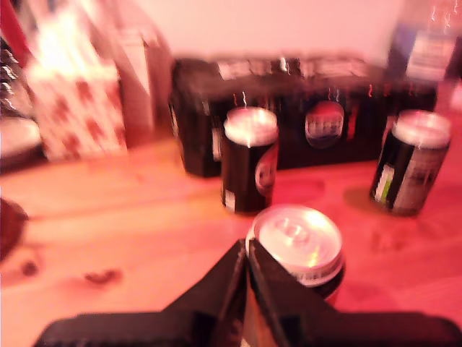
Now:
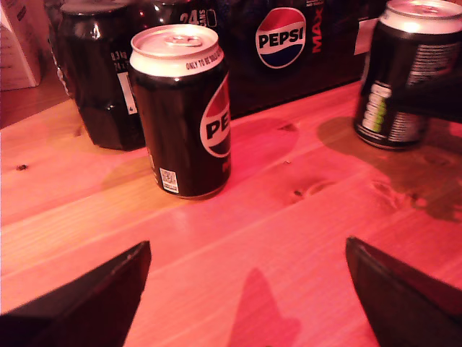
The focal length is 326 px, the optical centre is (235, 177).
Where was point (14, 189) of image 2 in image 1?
[133, 188]
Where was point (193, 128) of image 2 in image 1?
[251, 170]
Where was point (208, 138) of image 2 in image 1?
[260, 178]
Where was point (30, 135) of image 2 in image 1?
[146, 158]
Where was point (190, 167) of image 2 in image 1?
[245, 193]
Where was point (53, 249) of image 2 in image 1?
[153, 226]
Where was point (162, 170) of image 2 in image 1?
[226, 192]
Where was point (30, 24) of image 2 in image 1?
[158, 87]
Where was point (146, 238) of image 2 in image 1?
[208, 232]
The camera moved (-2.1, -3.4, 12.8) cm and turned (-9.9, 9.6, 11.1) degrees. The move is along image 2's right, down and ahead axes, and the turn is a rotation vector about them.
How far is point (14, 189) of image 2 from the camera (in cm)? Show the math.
Same point in image 1: (133, 188)
Lens distortion: small
Without the rotation = (133, 188) rotated by (9.9, -9.6, -11.1) degrees = (68, 157)
Disparity in x = 68 - 14 = 54 px
Pixels from centre = 68 - 235 = -167 px
Depth = (focal length × move right - pixels from centre × move ahead) / disparity = (326 × (-2.1) - (-167) × 12.8) / 54 = (-684.6 - (-2137.6)) / 54 = 1453 / 54 = 26.9 cm
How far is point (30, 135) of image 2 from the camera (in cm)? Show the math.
Same point in image 1: (146, 158)
Lens distortion: small
Without the rotation = (146, 158) rotated by (9.9, -9.6, -11.1) degrees = (73, 122)
Disparity in x = 73 - 30 = 43 px
Pixels from centre = 73 - 235 = -162 px
Depth = (focal length × move right - pixels from centre × move ahead) / disparity = (326 × (-2.1) - (-162) × 12.8) / 43 = (-684.6 - (-2073.6)) / 43 = 1389 / 43 = 32.3 cm
